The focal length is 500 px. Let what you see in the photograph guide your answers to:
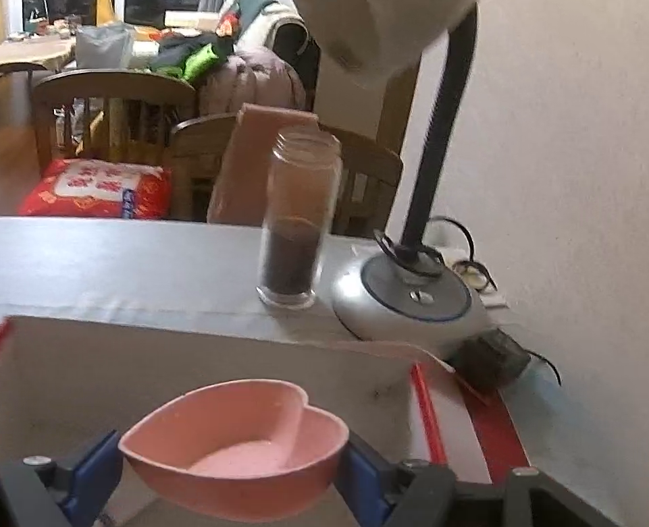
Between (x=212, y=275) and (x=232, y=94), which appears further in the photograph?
(x=232, y=94)

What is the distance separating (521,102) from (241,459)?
0.695 meters

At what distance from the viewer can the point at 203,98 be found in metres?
1.749

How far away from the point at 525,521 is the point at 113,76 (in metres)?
1.346

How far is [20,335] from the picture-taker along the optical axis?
28.9 cm

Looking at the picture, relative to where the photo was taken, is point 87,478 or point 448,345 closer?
point 87,478

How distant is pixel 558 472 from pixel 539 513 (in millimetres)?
394

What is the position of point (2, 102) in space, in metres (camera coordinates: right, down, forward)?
(-2.356, -1.311, 3.123)

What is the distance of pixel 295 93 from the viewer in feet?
6.071

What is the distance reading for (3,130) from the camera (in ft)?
8.959

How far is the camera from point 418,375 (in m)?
0.311

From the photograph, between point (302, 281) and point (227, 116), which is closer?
point (302, 281)

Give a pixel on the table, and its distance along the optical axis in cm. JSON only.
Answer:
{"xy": [105, 260], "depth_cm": 52.9}

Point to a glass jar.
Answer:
(296, 220)

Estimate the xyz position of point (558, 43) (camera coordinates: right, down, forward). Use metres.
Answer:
(0.327, -0.300, 0.585)

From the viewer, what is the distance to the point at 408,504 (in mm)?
79

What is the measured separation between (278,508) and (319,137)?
380 mm

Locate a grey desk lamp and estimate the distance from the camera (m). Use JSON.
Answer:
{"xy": [442, 127], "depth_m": 0.489}

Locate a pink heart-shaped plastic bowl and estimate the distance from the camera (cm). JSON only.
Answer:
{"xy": [237, 456], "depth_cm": 14.5}

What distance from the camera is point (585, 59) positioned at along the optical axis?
0.535 metres

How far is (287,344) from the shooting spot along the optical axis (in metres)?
0.316
